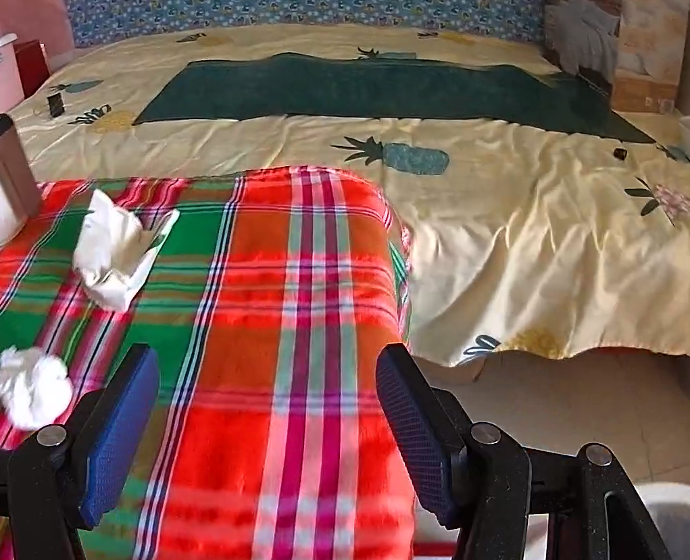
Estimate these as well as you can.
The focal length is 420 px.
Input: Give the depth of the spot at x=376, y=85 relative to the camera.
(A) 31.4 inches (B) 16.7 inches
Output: (A) 31.4 inches
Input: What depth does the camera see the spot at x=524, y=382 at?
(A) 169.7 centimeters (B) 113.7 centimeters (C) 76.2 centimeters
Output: (C) 76.2 centimeters
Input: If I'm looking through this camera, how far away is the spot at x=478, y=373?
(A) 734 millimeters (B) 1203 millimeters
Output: (A) 734 millimeters
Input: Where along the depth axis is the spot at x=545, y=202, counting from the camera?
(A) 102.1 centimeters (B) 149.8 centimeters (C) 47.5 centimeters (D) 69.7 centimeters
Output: (C) 47.5 centimeters
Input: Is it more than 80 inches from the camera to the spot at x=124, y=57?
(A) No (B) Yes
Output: (A) No
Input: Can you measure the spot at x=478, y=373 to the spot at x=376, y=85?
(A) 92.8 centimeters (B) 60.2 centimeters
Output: (B) 60.2 centimeters
